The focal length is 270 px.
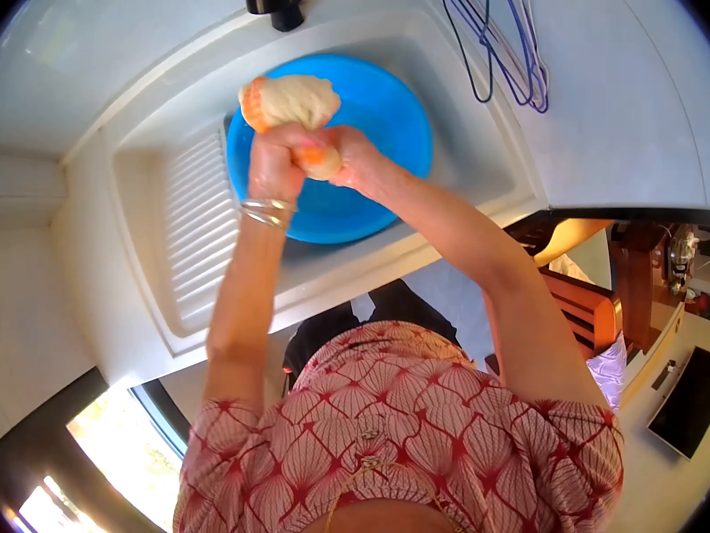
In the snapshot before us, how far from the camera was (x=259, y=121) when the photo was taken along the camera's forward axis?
0.750 feet

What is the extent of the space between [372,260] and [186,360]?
0.38 m

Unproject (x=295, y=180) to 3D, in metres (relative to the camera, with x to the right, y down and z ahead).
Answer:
(-0.064, -0.093, 0.283)

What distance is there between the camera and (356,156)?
30.2cm

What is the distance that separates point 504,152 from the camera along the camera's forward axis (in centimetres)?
40.8

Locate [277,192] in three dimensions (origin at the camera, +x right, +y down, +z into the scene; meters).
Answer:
(-0.078, -0.075, 0.264)

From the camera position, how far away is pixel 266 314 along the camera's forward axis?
288mm

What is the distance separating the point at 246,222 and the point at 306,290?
0.17m

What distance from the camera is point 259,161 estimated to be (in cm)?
24.7

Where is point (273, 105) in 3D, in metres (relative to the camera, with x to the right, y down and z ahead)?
(-0.078, -0.155, 0.222)

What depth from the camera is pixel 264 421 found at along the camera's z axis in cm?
20.9

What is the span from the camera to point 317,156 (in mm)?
276

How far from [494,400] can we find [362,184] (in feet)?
0.87

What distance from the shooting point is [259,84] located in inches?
8.72

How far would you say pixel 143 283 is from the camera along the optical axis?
388mm
